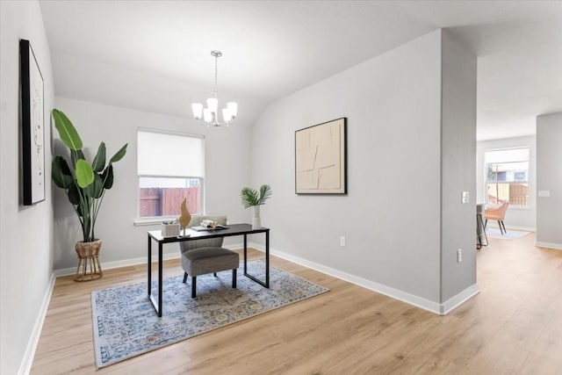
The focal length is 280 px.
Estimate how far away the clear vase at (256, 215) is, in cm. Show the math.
Edge pixels: (255, 205), (256, 229)
Real size ≈ 28.4 cm
Apparent size = √((256 - 255)² + (229 - 205)²) = 24 px
Distance = focal length × real size / apparent size = 280 × 28.4 / 24 = 331.3 cm
